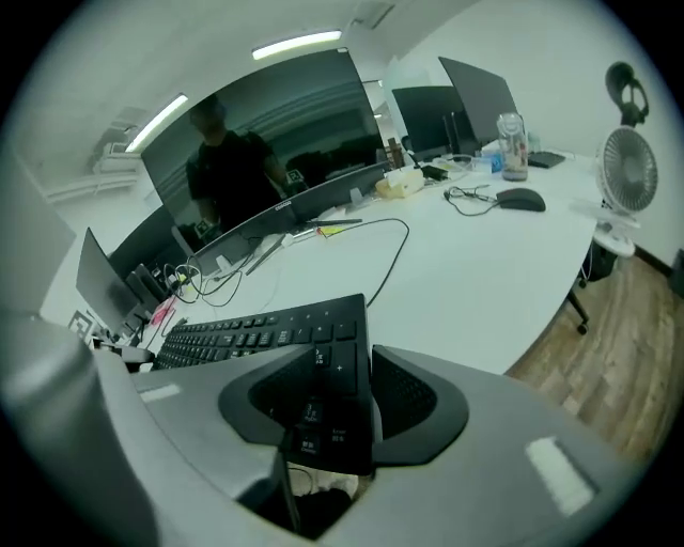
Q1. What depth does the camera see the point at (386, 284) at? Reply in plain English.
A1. Roughly 220 mm from the viewpoint.

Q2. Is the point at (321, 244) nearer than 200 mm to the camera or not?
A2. no

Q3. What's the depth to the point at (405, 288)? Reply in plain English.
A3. It's 202 mm away.

